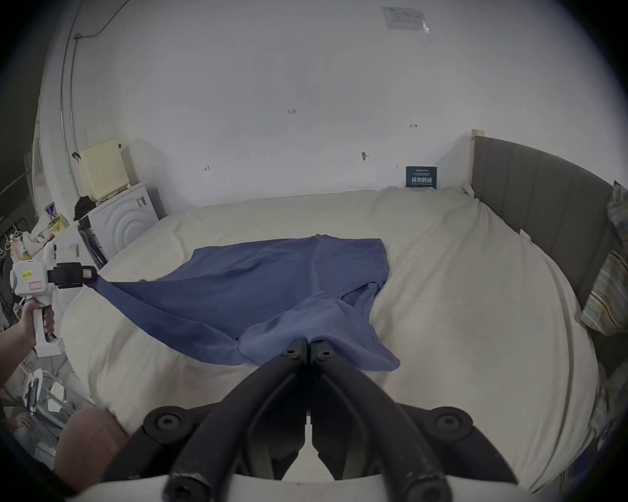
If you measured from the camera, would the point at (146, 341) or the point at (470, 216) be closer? Looking at the point at (146, 341) and the point at (470, 216), the camera sits closer to the point at (146, 341).
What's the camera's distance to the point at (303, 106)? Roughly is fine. The range from the camera to the point at (303, 106) is 86 cm.
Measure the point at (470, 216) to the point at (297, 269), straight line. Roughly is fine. In the real scene, the point at (470, 216) and the point at (297, 269) are separated by 64 cm, point to point.
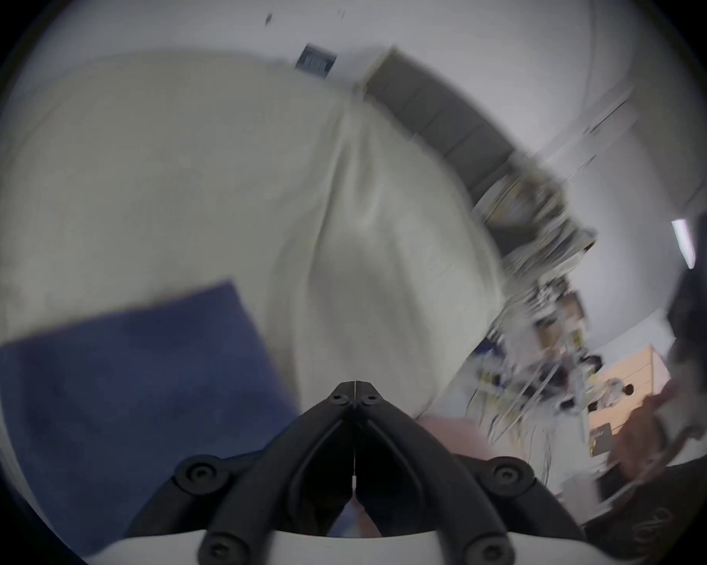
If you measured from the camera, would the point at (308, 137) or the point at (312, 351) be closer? Looking at the point at (308, 137) and the point at (312, 351), the camera sits closer to the point at (312, 351).
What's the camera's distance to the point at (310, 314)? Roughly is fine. The range from the camera to the point at (310, 314) is 18 cm.
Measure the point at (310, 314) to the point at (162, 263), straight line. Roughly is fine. In the real scene, the point at (310, 314) and the point at (162, 263) are separated by 13 cm, point to point.
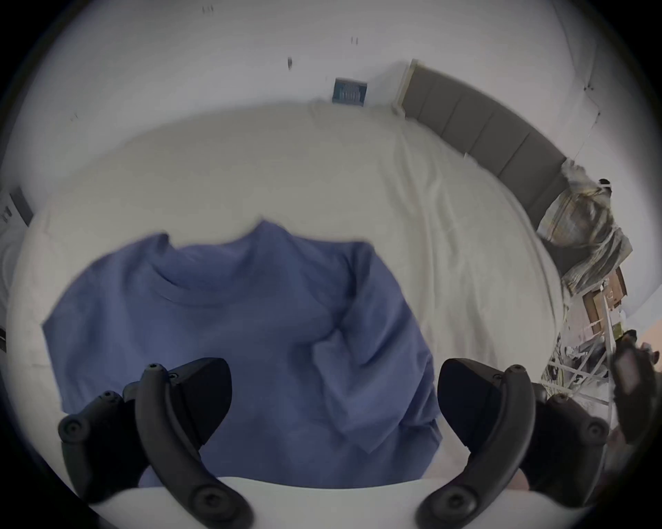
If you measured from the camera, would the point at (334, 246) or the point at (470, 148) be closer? Looking at the point at (334, 246) and the point at (470, 148), the camera sits closer to the point at (334, 246).
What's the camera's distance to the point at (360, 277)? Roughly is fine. The range from the camera to the point at (360, 277) is 22 cm.
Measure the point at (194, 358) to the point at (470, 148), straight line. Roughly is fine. In the real scene, the point at (194, 358) and the point at (470, 148) are separated by 97 cm, point to point.
